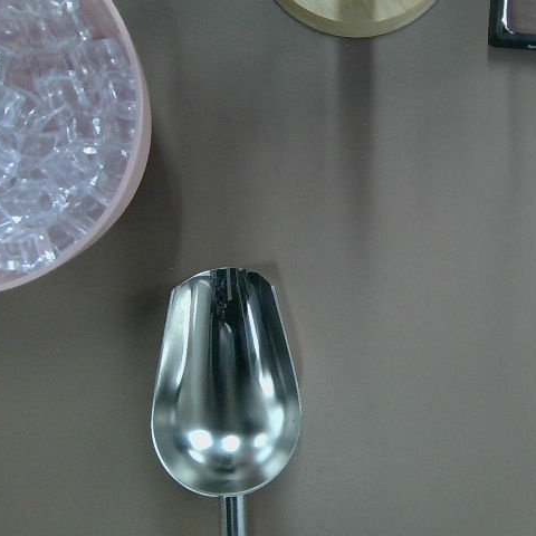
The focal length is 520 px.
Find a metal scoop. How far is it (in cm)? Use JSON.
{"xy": [227, 402], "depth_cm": 34.2}
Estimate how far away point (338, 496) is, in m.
0.381
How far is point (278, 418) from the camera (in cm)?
34.4
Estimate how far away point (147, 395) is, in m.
0.371
